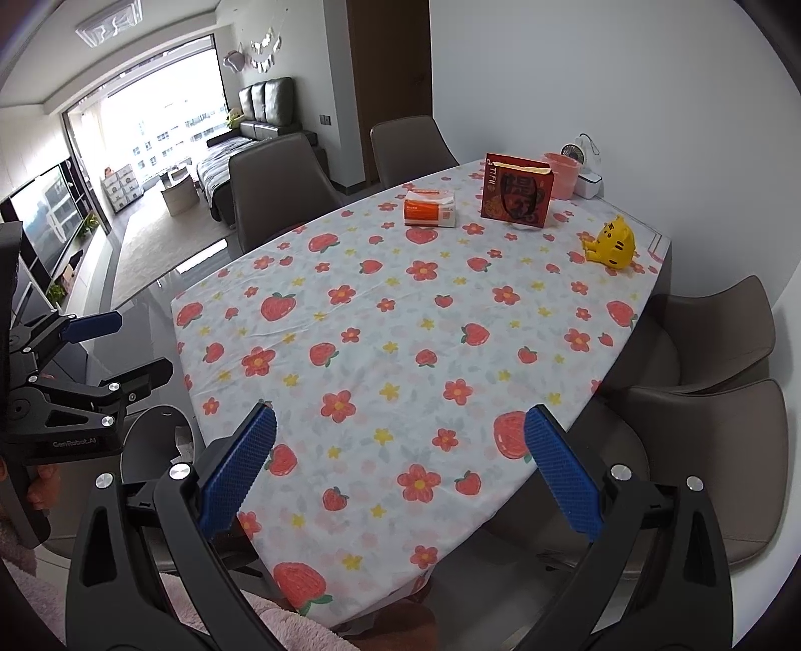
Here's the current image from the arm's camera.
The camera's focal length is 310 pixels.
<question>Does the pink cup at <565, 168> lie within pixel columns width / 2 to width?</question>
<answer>Yes</answer>
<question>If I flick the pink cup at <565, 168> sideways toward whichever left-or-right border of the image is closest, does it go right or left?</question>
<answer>Right</answer>
